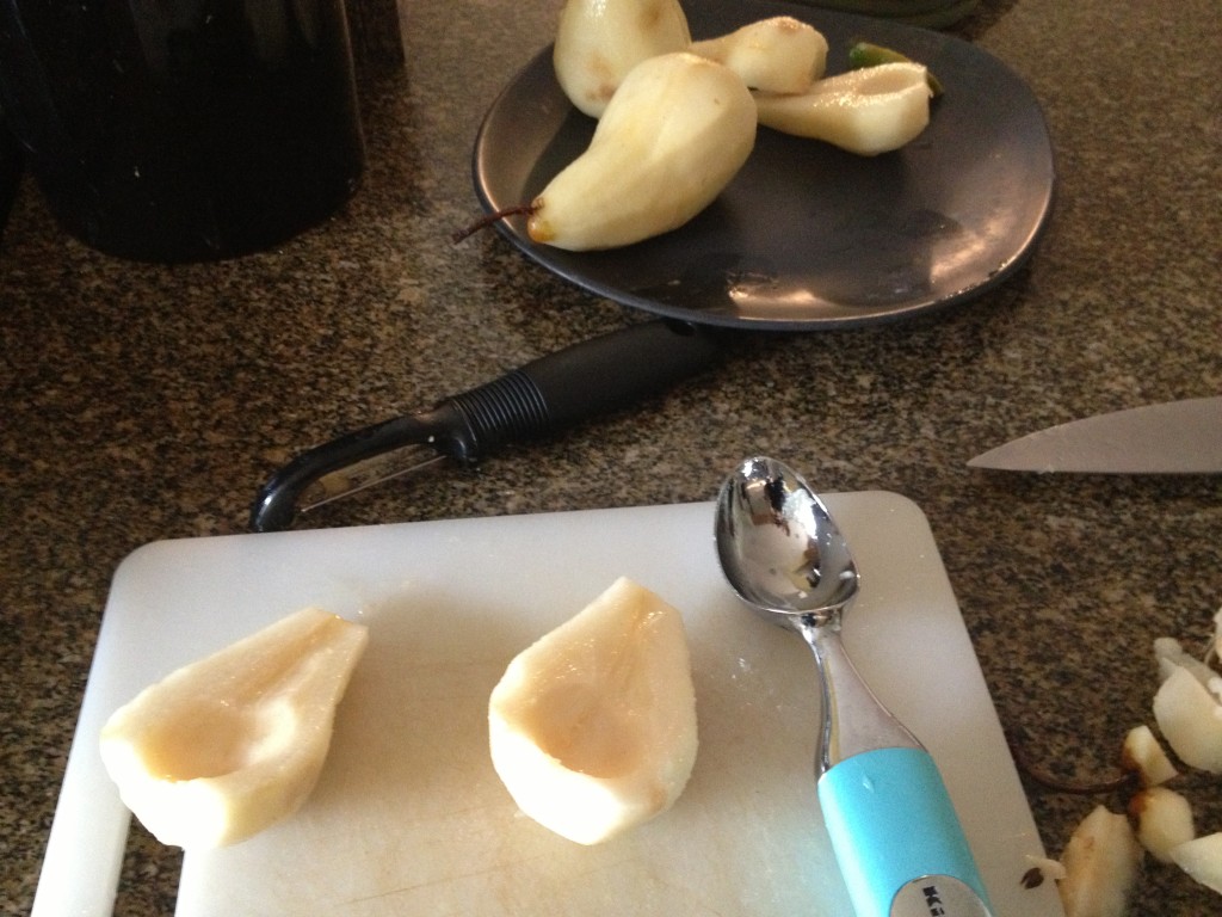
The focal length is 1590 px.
The peeled pear seen at 235,732 width? -> Approximately 1.9 in
Looking at the spoon bowl, how wide is it? -> Approximately 1.5 in
the peeler black handle seen at 511,407, width -> Approximately 0.9 in
Give me the direct distance from the peeler black handle seen at 511,407 to the whole peeled pear on plate seen at 652,157. -> Approximately 4.4 in
What's the z-distance of the spoon bowl from the camera? -> Approximately 19.4 in
Say which is physically larger, the pear stem seen at 492,220 or the peeler black handle seen at 511,407. -> The peeler black handle
The peeler black handle seen at 511,407 — depth? -> Approximately 20.7 in
